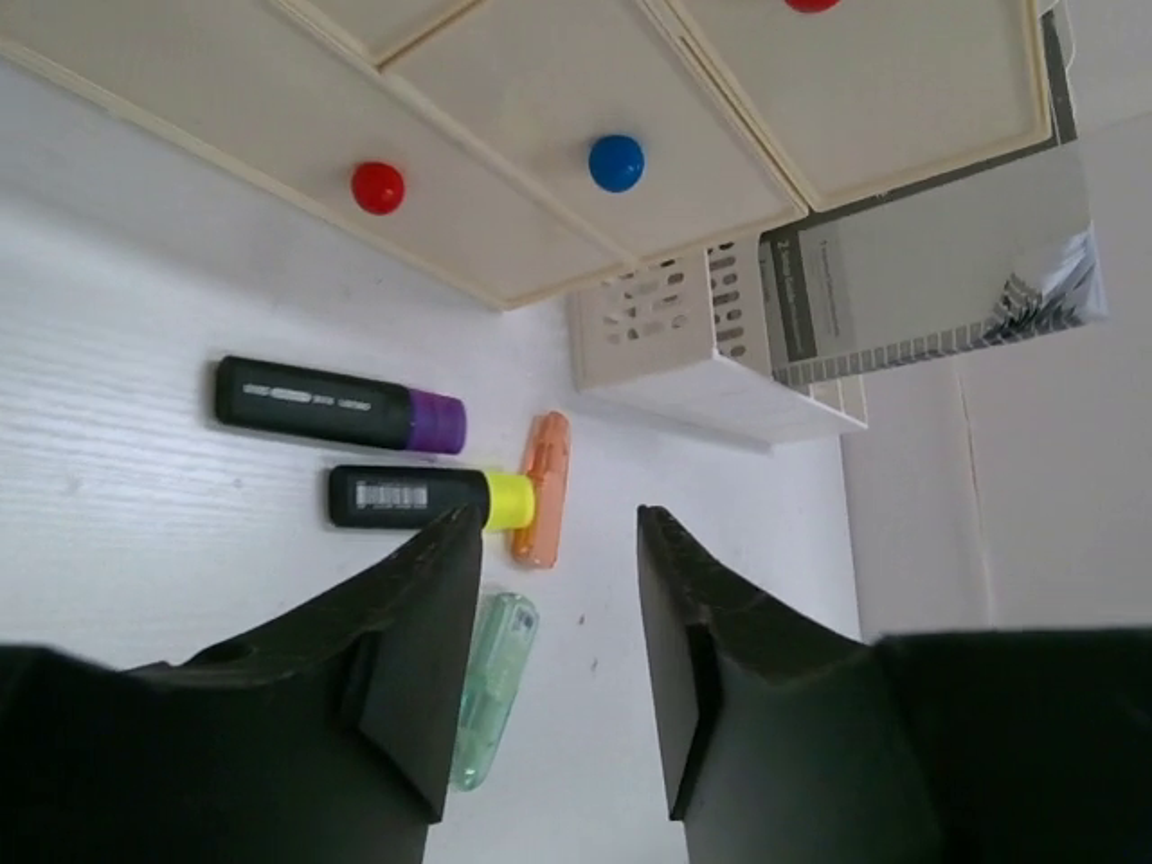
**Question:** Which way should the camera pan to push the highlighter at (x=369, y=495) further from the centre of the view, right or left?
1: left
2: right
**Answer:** 2

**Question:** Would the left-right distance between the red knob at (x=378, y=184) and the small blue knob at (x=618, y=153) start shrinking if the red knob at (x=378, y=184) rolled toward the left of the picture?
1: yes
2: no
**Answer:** 2

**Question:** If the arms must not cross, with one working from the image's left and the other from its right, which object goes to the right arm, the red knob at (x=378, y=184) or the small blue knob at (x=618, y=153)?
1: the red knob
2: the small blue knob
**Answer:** 2

